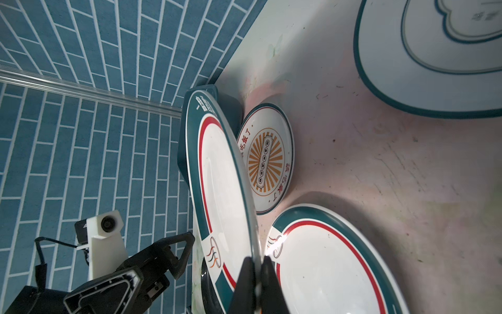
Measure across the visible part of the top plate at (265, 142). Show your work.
True span ≈ 16.6 cm
Edge pixels: (256, 107), (281, 199)
Span in the image = √((281 − 256)² + (199 − 107)²) = 95 px
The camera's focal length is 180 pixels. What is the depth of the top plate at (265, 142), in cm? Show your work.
Depth = focal length × true span / span in the image = 180 × 16.6 / 95 = 31.5 cm
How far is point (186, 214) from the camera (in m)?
0.738
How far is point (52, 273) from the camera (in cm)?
51.0
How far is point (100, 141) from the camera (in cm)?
62.6
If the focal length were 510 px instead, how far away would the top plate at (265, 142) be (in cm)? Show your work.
Depth = focal length × true span / span in the image = 510 × 16.6 / 95 = 89.1 cm
